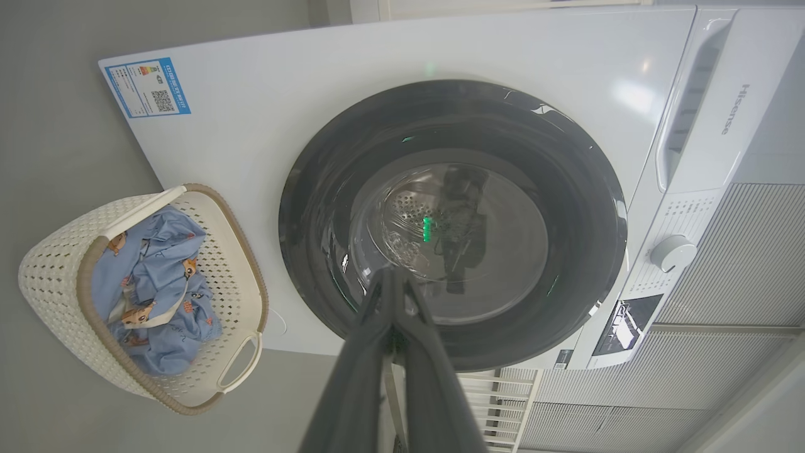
Q: Hey, how wide's the blue sticker? Answer in centimeters.
A: 6.5 centimeters
Q: Between the blue sticker and the basket, which is nearer the lens?
A: the basket
